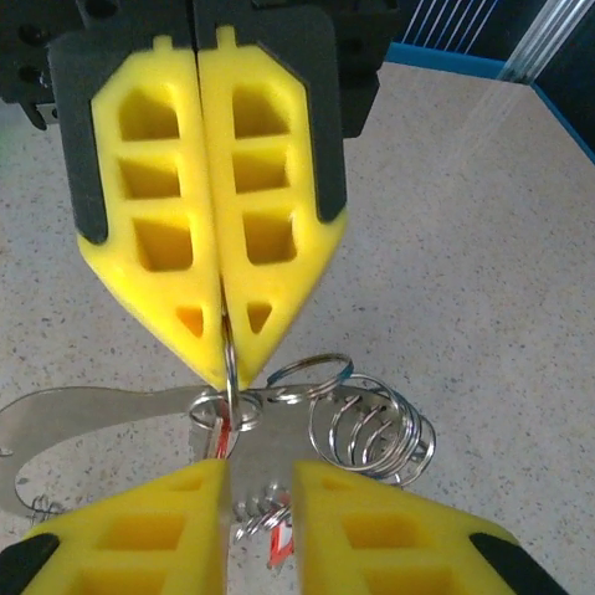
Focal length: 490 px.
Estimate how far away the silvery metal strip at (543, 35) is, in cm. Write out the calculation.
Physical size: about 5.1 cm
Opposite edges: (532, 26), (559, 48)
Apparent size = sqrt((559 - 532)^2 + (48 - 26)^2) = 35 px
Depth = focal length * physical size / apparent size = 490 * 5.1 / 35 = 71.4 cm
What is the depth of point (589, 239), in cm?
51.5
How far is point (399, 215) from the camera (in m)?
0.458
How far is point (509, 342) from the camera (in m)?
0.396
